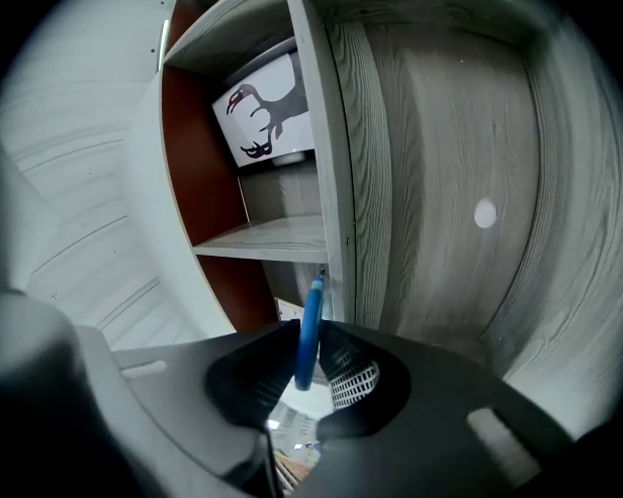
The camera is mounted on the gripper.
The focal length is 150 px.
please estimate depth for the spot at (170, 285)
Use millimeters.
954mm.

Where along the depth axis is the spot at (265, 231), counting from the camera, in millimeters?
203mm.

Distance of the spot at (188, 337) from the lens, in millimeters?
1433mm.

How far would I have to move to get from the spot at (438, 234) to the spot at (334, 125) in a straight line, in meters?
0.221m.

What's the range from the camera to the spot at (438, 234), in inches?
7.8in.

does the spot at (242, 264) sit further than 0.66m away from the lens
No.

